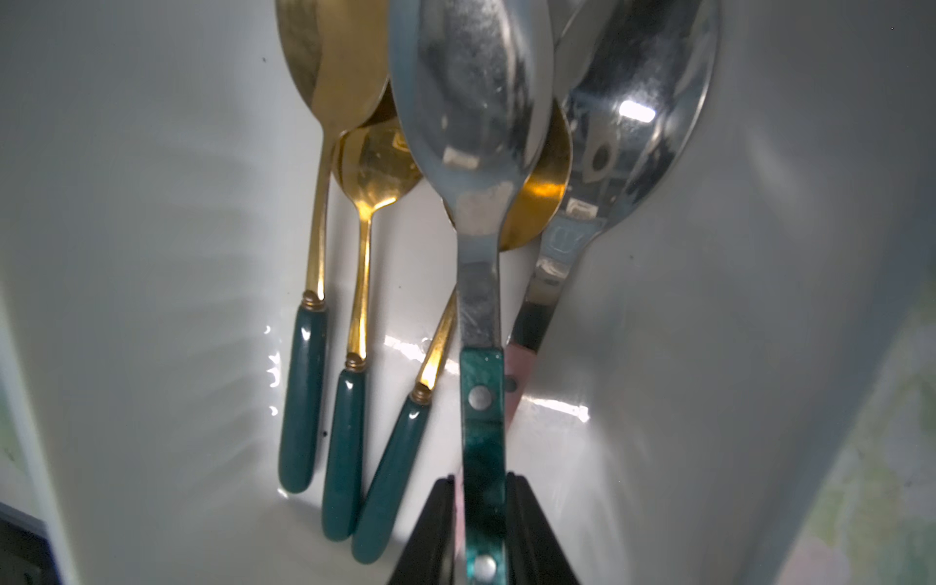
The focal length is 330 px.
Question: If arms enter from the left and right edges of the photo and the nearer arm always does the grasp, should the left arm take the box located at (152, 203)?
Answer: yes

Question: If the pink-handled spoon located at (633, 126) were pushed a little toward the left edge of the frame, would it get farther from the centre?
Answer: no

